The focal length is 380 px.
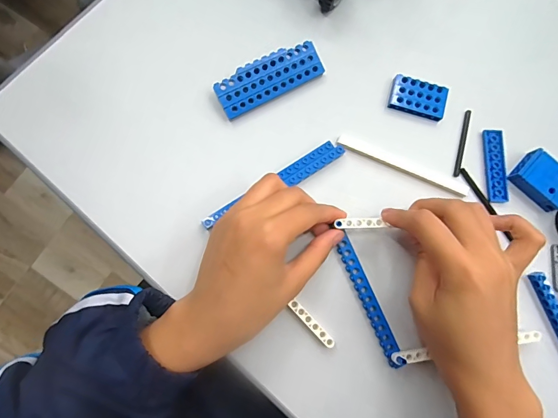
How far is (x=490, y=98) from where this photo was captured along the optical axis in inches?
13.42

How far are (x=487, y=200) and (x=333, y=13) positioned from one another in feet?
0.713

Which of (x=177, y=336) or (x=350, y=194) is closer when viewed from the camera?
(x=177, y=336)

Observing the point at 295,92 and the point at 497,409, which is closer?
the point at 497,409

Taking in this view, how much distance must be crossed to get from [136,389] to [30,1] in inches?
45.11

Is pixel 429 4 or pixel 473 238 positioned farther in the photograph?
pixel 429 4

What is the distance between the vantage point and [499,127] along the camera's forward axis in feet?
1.113

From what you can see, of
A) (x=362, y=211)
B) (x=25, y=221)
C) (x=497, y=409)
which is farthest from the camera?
(x=25, y=221)

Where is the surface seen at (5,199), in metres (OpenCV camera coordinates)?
(-0.657, -0.023, 0.881)

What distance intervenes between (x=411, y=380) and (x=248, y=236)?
7.30 inches

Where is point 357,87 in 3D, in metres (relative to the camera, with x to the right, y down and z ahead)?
(0.070, -0.109, 0.337)

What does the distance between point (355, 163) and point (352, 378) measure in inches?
6.89

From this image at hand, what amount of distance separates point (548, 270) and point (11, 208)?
1.027 m

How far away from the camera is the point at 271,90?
0.323m

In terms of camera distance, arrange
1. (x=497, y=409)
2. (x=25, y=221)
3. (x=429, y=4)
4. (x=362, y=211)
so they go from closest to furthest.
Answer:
(x=497, y=409) < (x=362, y=211) < (x=429, y=4) < (x=25, y=221)

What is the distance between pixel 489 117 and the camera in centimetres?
33.9

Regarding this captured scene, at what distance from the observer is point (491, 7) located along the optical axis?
35.6 cm

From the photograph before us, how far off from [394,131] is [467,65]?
0.094 m

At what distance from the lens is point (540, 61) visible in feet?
1.139

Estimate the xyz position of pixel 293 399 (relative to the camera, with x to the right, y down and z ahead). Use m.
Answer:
(0.011, 0.145, 0.289)

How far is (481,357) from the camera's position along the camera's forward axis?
24.2 cm

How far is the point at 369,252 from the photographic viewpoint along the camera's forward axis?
0.312 meters

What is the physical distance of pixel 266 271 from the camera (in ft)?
0.793
